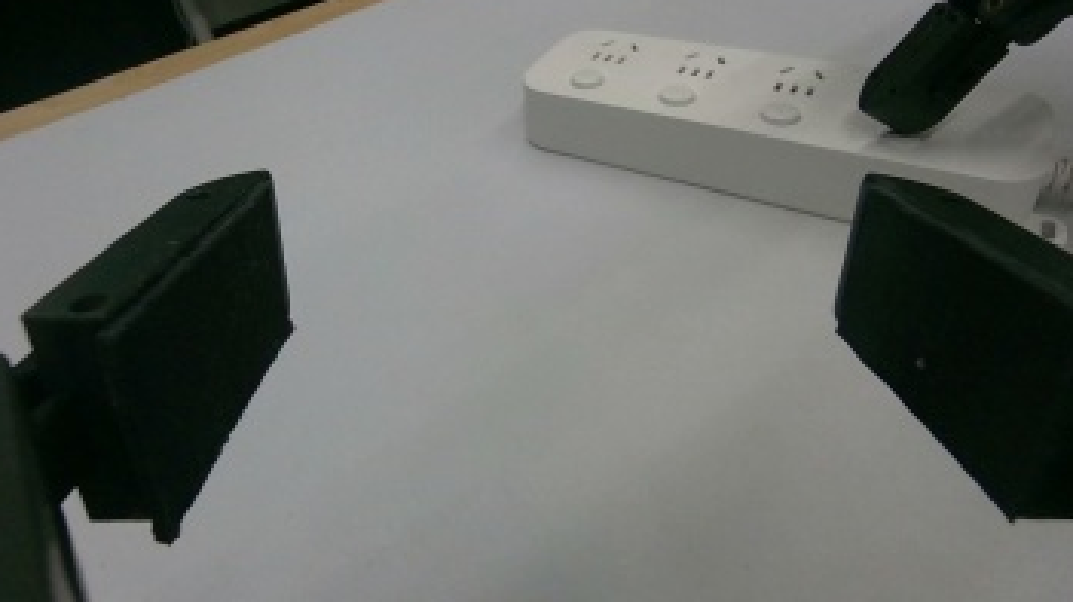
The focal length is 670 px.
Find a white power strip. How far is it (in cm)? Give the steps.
Location: (738, 120)
Opposite edges: (527, 92), (1047, 174)
Size in pixels = sqrt((1047 - 527)^2 + (174 - 92)^2) = 526 px
True size: about 19.7 cm
Distance from the camera = focal length * true size / size in pixels = 670 * 19.7 / 526 = 25.1 cm
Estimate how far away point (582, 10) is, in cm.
44.9
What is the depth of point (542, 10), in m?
0.46
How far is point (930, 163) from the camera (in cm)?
23.0
